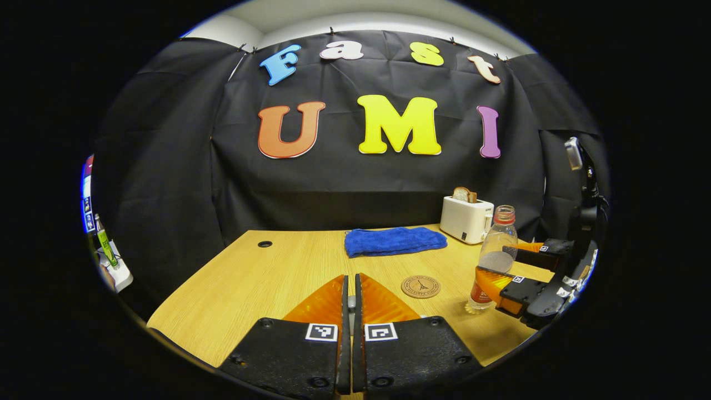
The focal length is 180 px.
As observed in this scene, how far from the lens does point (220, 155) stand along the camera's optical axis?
62.6cm

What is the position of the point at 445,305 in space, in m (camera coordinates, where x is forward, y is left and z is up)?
(0.264, -0.184, -0.232)

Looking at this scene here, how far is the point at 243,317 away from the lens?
0.212 meters

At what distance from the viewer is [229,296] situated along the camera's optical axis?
260 millimetres

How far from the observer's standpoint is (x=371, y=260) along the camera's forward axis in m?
0.481

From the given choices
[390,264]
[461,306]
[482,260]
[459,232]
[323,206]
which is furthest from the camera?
[323,206]

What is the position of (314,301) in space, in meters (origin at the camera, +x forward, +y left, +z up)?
(0.097, 0.025, -0.072)

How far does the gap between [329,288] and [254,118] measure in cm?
84.3

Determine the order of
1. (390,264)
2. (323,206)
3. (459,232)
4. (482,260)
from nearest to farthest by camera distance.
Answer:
(482,260) → (390,264) → (459,232) → (323,206)

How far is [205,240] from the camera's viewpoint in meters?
0.600

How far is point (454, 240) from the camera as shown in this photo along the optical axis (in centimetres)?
58.5

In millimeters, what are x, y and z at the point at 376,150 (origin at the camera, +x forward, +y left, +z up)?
(658, -90, 232)

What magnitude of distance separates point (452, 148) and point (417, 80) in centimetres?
39.5

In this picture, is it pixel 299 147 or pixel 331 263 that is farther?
pixel 299 147

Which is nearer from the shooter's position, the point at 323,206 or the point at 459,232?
the point at 459,232

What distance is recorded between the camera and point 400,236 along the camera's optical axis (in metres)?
0.580

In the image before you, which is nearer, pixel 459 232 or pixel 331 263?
pixel 331 263

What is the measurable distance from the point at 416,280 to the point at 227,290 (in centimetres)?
44.2

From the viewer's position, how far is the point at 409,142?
64.7cm

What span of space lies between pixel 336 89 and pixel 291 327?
842 millimetres

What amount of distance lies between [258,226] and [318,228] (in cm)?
28.5

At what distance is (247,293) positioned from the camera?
0.941 ft

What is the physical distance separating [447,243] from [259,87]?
115.1cm
